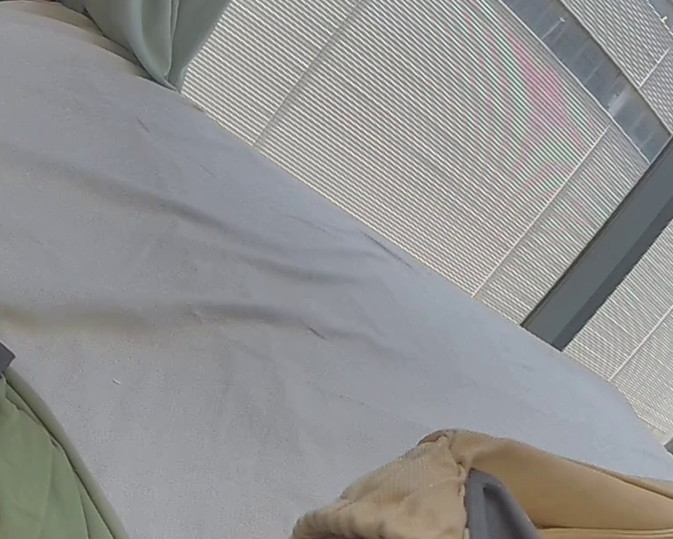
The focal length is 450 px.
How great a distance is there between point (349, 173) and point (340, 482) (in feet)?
3.02

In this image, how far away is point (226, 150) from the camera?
815mm

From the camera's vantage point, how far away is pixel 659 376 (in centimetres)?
145.7

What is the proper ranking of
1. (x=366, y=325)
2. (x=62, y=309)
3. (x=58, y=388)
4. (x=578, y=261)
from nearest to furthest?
(x=58, y=388), (x=62, y=309), (x=366, y=325), (x=578, y=261)

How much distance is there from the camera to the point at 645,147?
47.13 inches

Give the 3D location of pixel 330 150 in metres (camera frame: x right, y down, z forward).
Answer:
(-0.021, -0.294, 1.119)

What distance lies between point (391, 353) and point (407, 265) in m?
0.46

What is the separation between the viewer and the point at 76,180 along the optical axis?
413 mm

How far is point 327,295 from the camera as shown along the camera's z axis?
0.60 m

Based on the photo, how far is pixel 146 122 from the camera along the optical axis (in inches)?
25.79

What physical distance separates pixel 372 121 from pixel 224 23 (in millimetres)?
422

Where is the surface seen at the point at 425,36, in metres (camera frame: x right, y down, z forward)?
(0.202, -0.576, 1.020)

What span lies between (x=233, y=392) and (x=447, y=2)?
1.05 metres

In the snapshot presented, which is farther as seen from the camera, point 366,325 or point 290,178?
point 290,178

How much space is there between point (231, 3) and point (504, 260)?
1020 millimetres

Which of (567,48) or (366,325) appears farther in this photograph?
(567,48)

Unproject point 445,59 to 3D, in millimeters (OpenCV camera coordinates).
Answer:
(260, -532, 1047)

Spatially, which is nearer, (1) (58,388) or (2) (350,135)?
(1) (58,388)

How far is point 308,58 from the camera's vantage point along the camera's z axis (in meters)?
1.02

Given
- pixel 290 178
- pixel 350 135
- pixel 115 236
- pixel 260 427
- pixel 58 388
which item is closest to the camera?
pixel 58 388

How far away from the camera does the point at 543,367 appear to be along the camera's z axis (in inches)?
38.40

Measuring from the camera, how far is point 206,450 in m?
0.28

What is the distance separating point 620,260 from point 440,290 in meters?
0.67
